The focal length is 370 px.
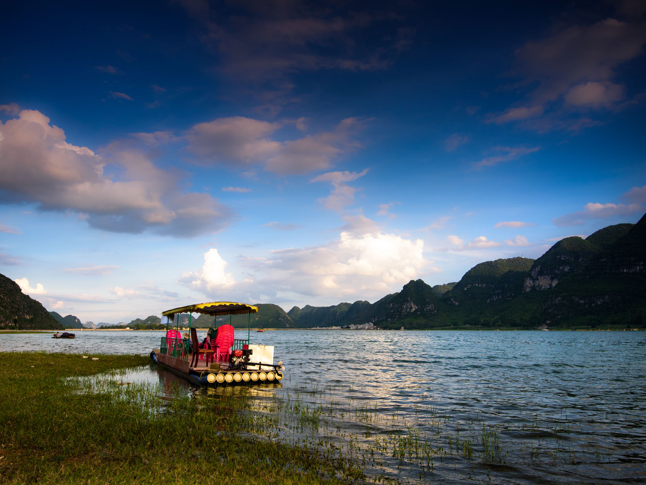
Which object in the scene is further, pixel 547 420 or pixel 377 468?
pixel 547 420

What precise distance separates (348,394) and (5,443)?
649 inches

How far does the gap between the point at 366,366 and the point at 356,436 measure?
28807mm

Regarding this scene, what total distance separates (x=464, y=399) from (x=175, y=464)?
58.1 feet

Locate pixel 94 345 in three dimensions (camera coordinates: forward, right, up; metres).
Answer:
(75.67, -46.29, -21.04)

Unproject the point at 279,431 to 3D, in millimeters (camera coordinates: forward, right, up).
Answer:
(12831, -1487, -6583)

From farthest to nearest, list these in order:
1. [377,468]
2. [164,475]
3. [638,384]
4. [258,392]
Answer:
[638,384] > [258,392] > [377,468] > [164,475]

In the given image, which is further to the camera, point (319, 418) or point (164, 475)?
point (319, 418)

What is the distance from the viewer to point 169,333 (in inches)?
1461

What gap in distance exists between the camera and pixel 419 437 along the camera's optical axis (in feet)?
42.9

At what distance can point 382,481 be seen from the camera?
887cm

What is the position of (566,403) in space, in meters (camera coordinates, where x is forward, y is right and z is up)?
(20.04, 13.36, -8.85)

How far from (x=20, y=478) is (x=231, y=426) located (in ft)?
21.3

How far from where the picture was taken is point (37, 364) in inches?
1095

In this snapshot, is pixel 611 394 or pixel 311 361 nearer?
pixel 611 394

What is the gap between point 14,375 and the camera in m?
20.4

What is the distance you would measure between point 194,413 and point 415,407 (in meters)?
10.8

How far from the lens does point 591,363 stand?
41515 mm

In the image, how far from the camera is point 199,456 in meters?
9.36

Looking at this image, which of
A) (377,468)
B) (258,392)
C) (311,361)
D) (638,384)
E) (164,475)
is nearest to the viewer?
(164,475)

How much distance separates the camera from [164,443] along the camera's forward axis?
10.1 metres

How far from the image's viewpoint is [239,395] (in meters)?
19.8

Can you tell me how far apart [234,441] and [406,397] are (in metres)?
13.5
